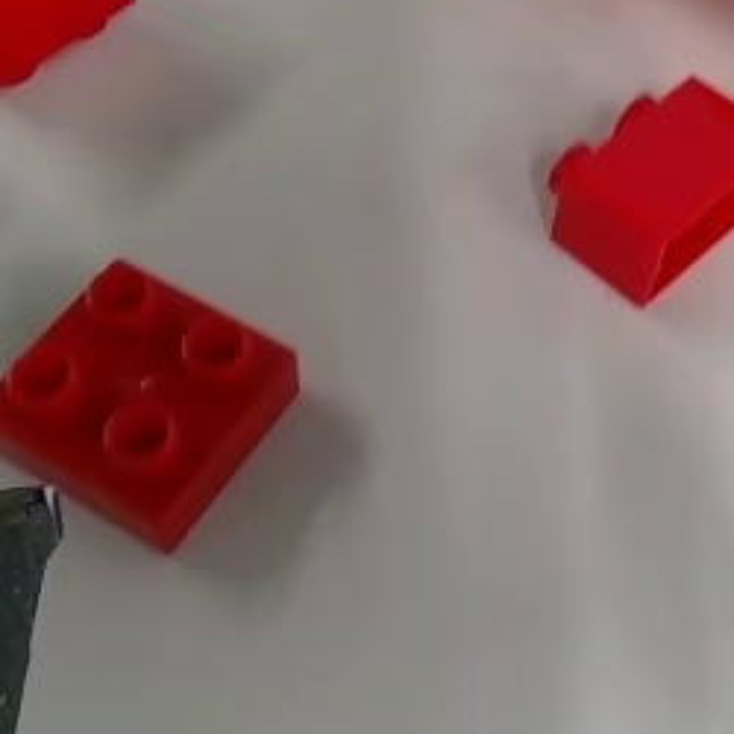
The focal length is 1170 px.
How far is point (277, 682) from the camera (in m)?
0.156
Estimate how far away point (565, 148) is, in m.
0.210
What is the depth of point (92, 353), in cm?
16.9
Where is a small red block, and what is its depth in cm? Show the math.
Location: (688, 162)
Opposite edges: (616, 128), (715, 240)
Apparent span = √((715 − 616)² + (240 − 128)²) = 149 px
Actual span ≈ 2.5 cm
Depth = focal length × actual span / apparent span = 1170 × 2.5 / 149 = 19.6 cm
